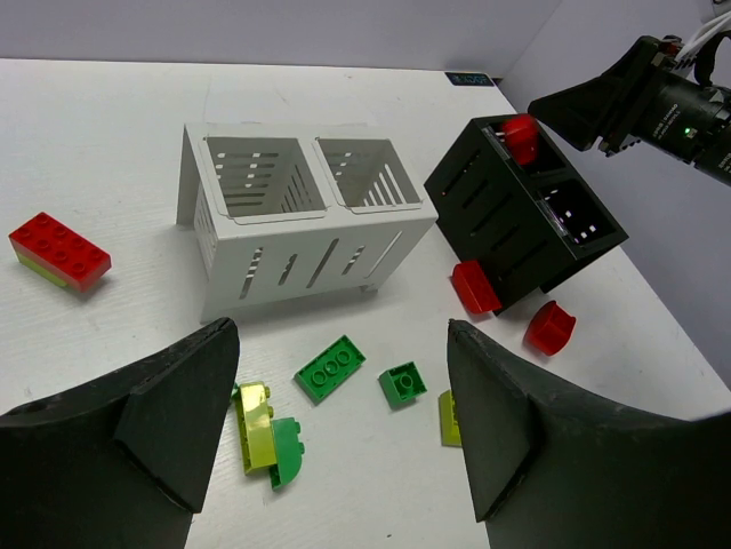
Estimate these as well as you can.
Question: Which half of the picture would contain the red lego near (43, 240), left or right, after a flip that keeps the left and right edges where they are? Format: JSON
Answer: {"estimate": "left"}

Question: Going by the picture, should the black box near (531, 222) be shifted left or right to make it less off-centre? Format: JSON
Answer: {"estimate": "left"}

